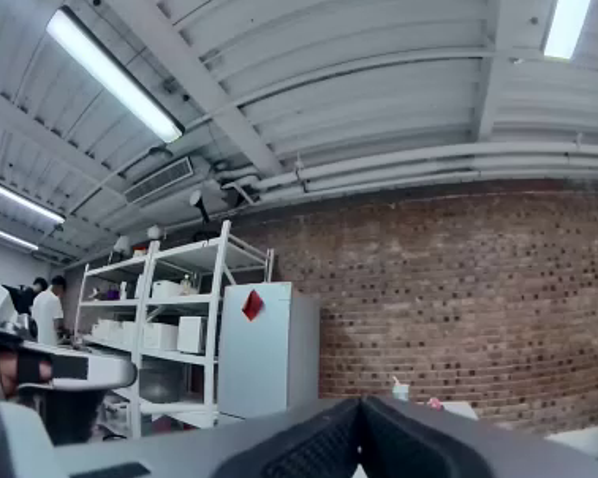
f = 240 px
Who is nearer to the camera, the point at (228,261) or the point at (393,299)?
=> The point at (393,299).
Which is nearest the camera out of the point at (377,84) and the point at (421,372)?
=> The point at (421,372).
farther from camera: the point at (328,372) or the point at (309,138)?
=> The point at (309,138).
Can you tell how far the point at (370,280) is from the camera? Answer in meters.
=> Roughly 1.85 m.
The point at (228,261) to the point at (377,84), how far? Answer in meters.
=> Roughly 1.90 m.
